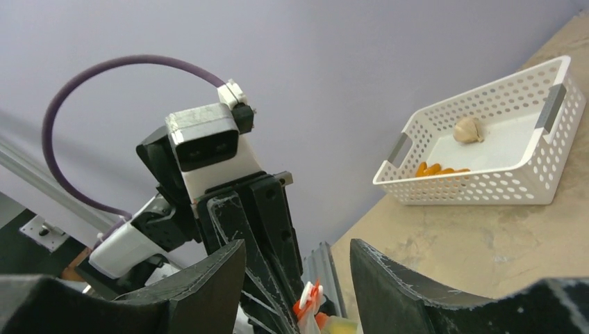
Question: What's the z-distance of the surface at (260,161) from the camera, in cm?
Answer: 70.3 centimeters

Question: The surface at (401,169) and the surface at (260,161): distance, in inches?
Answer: 12.3 inches

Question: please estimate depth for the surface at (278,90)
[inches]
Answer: 25.7 inches

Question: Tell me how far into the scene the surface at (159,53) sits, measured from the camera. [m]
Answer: 0.613 meters

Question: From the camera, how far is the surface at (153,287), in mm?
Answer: 79 millimeters

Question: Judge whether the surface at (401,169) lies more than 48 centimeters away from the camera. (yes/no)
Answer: yes

